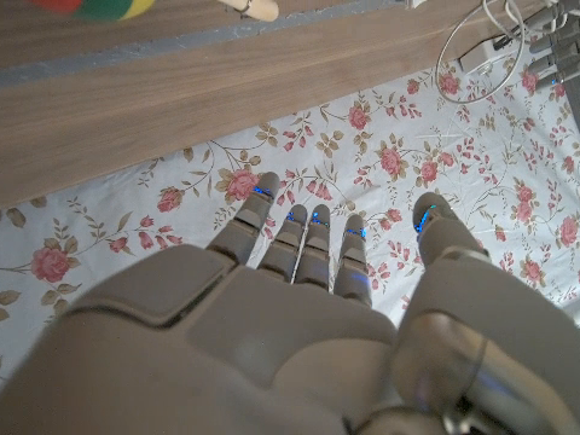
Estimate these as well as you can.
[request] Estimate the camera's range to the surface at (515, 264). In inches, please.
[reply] 25.8 inches.
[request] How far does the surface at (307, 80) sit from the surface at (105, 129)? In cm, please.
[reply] 27.4 centimeters.
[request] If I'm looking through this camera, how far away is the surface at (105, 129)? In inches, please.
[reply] 13.3 inches.
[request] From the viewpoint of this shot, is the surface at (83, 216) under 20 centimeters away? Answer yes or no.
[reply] No.
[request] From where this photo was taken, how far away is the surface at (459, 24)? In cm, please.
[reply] 45.8 centimeters.
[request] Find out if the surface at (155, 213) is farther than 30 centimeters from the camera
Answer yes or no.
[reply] Yes.
